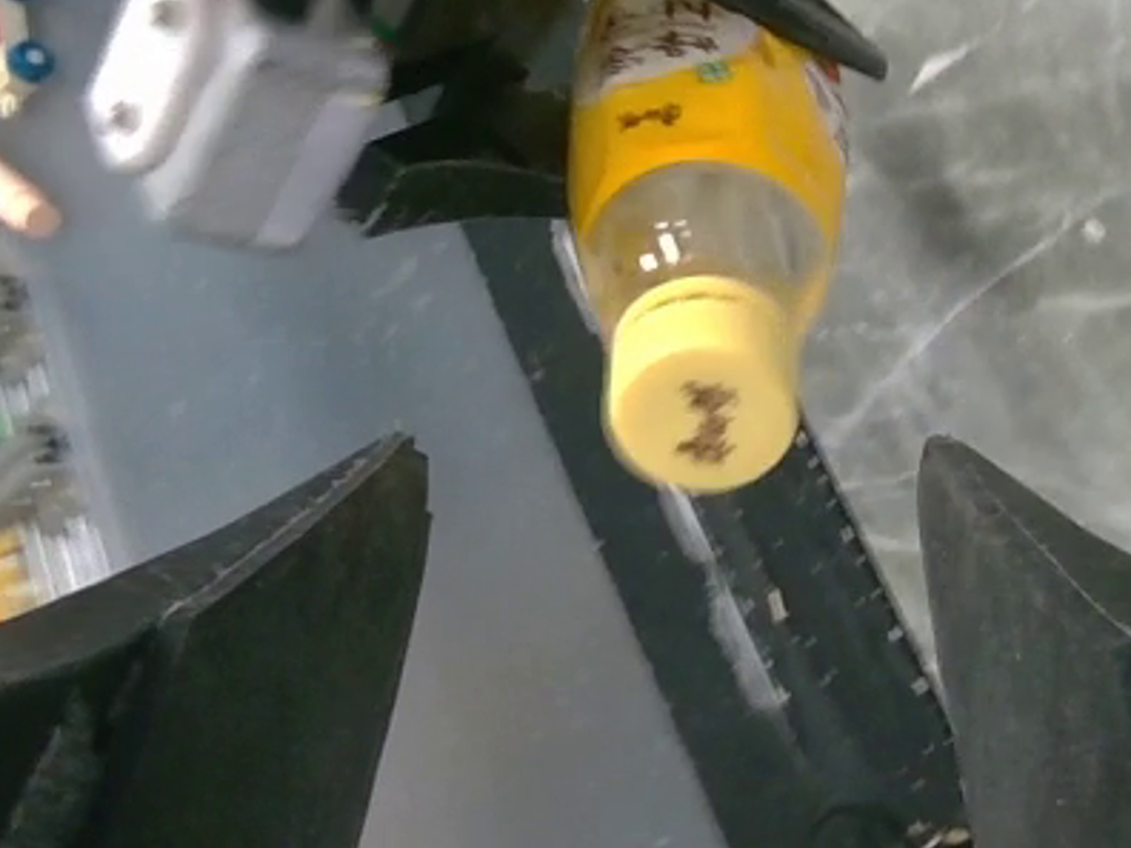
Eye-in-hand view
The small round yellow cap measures 2.9 centimetres across.
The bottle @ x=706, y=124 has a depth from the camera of 21.5 centimetres.
